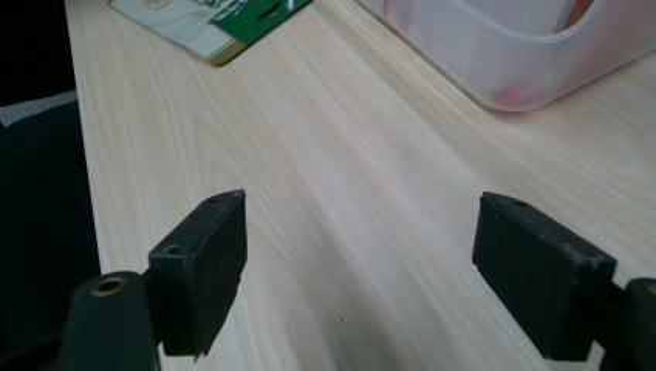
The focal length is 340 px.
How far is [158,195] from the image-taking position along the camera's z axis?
0.594 ft

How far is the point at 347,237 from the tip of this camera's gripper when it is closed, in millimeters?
43

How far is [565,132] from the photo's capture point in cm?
16.8

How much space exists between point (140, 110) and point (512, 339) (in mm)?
244

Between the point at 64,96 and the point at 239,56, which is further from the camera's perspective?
the point at 64,96

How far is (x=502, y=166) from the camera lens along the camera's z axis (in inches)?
6.38

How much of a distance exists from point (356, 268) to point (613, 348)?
9.2 cm

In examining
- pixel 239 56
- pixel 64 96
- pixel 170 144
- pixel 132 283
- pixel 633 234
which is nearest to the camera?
pixel 132 283

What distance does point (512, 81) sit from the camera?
0.15 meters

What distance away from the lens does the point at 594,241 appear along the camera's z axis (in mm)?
136

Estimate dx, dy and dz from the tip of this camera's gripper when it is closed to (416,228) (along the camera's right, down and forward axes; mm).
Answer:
(31, 12, 38)

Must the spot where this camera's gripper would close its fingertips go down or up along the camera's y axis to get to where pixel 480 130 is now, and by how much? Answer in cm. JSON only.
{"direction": "up", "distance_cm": 3.5}

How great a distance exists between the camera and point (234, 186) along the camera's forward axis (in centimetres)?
17.8

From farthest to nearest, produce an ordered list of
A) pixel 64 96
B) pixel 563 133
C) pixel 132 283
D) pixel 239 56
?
pixel 64 96, pixel 239 56, pixel 563 133, pixel 132 283

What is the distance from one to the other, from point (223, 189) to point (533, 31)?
0.520 feet

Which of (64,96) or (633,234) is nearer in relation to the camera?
(633,234)

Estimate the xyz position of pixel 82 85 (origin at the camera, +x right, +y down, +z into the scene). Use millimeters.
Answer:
(-183, -75, 249)

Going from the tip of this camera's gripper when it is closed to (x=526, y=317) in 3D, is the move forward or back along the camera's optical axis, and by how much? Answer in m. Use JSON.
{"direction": "back", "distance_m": 0.036}

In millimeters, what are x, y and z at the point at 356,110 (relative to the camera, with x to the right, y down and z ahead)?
(17, -44, 196)

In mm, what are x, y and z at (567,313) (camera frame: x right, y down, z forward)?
(47, 25, 65)

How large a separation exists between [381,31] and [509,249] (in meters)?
0.20

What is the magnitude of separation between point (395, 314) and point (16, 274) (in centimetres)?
23.1

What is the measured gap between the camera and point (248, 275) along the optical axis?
0.15 meters

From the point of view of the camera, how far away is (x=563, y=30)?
13.1cm

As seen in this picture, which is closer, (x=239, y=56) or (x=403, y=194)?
(x=403, y=194)

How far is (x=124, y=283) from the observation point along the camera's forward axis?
6.3 cm

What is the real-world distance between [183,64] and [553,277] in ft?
0.85
